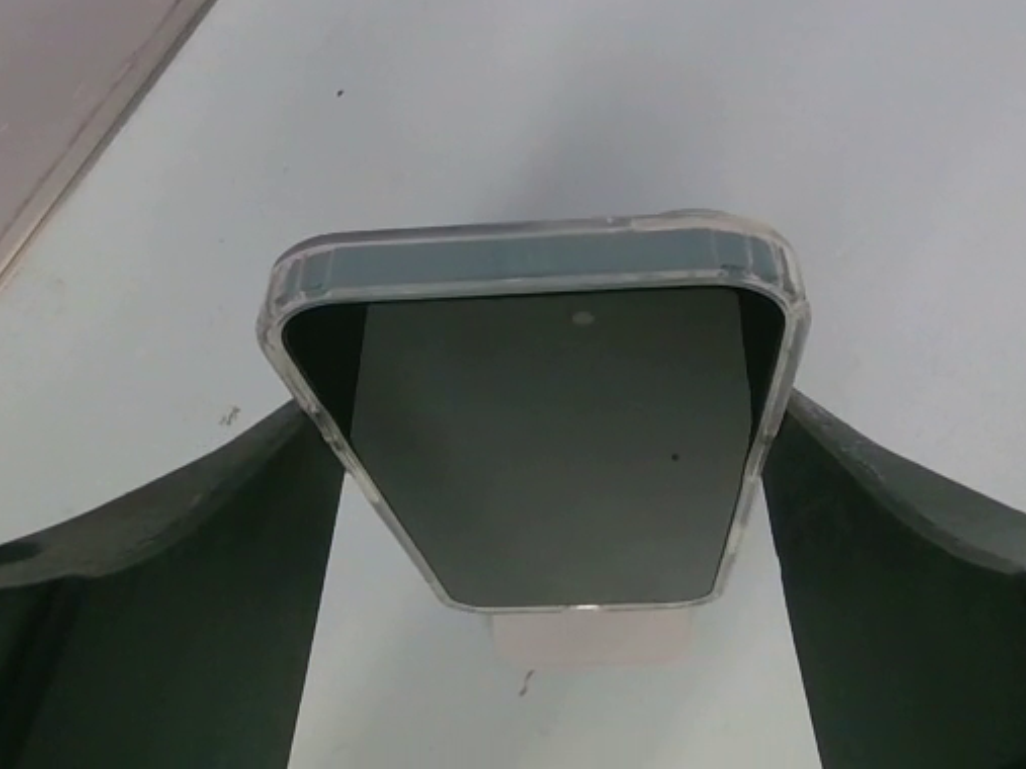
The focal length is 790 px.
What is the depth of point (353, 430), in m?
0.124
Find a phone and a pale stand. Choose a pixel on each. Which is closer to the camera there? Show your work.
Phone: at (537, 425), depth: about 12.5 cm
Pale stand: at (579, 632), depth: about 26.6 cm
Depths: 12.5 < 26.6
Answer: phone
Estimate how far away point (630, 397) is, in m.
0.118
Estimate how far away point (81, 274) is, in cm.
29.9
